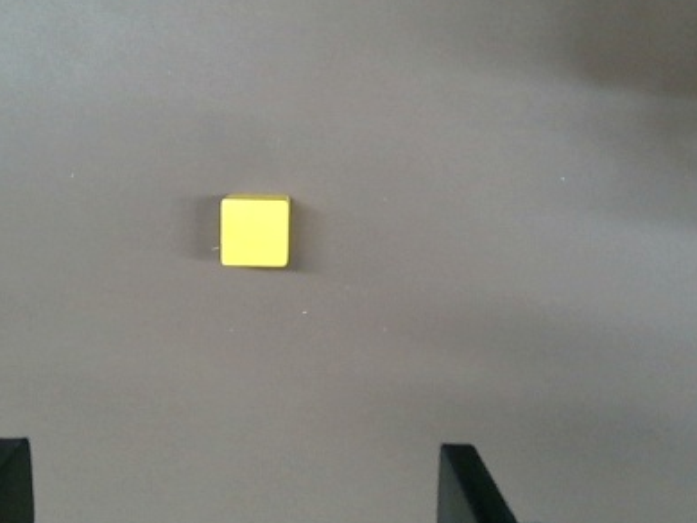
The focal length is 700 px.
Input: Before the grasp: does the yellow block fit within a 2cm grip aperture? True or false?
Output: False.
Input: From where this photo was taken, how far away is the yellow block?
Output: 53.8cm.
